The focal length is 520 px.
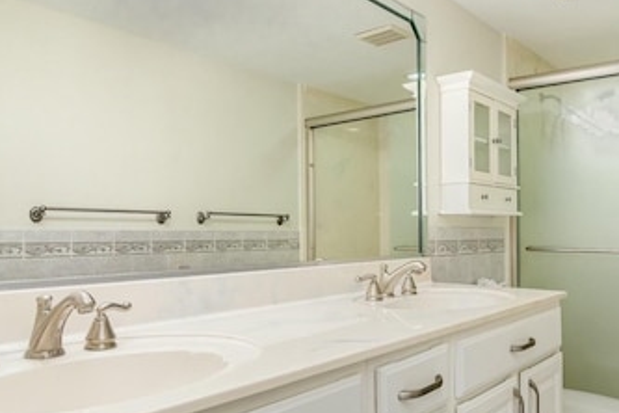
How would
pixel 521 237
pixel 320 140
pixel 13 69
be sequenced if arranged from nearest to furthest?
pixel 13 69 < pixel 320 140 < pixel 521 237

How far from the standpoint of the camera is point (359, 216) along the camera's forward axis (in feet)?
5.97

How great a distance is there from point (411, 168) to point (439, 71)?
1.53 ft

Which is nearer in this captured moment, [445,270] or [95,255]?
[95,255]

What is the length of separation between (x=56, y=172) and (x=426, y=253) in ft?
4.46

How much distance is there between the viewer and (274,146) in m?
1.56

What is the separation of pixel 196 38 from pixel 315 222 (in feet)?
2.05

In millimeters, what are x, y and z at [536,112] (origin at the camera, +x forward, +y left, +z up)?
(2632, -1195, 490)

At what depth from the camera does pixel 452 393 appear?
3.78ft

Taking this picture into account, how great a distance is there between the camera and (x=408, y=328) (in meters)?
1.09

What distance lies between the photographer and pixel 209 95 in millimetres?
1399

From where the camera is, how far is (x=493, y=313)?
50.0 inches

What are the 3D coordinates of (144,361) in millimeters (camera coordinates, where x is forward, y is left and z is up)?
(980, 293, -283)

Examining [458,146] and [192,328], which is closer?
[192,328]

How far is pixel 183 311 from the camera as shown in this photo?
1.22 m

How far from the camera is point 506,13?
2386 millimetres

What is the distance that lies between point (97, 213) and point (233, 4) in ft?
2.22

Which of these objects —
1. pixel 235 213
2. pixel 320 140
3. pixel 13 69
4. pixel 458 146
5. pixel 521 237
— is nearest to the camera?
pixel 13 69

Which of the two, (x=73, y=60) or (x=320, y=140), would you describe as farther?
(x=320, y=140)

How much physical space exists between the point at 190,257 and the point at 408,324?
550 millimetres

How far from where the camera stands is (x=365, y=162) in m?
1.87

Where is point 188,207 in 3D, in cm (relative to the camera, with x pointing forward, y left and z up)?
(132, 29, -1)

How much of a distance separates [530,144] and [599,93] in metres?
0.40
